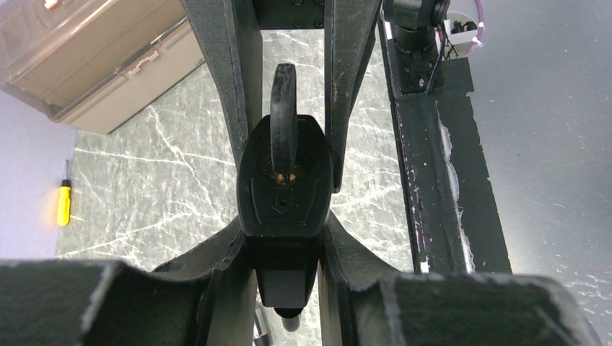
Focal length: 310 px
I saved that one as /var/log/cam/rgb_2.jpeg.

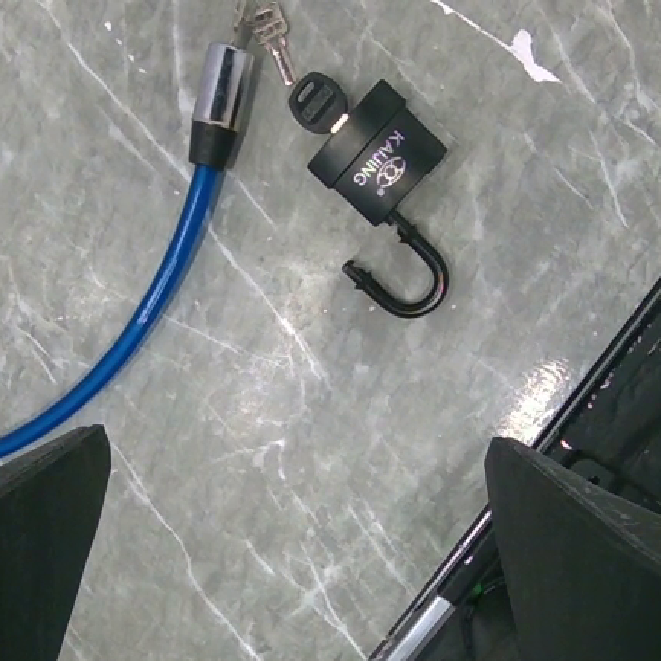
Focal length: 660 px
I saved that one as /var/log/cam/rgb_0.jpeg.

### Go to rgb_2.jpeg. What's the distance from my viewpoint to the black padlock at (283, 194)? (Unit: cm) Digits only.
9.5

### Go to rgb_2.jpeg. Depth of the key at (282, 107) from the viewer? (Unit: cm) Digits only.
8.7

